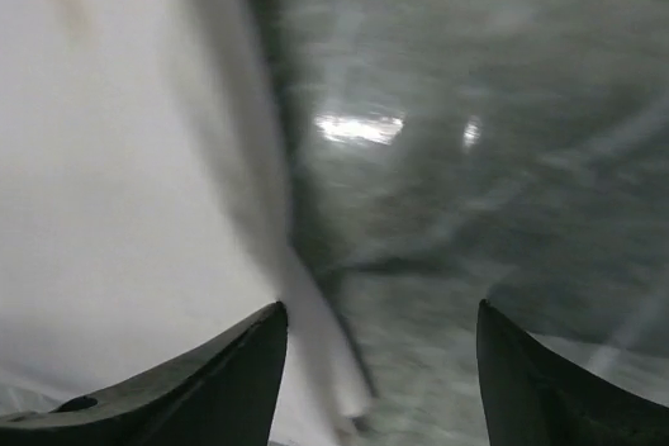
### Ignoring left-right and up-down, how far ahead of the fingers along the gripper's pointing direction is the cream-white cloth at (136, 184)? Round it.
The approach-axis offset between the TCP and the cream-white cloth is 0.03 metres.

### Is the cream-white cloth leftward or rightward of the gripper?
To line up with the cream-white cloth, the gripper must shift left.

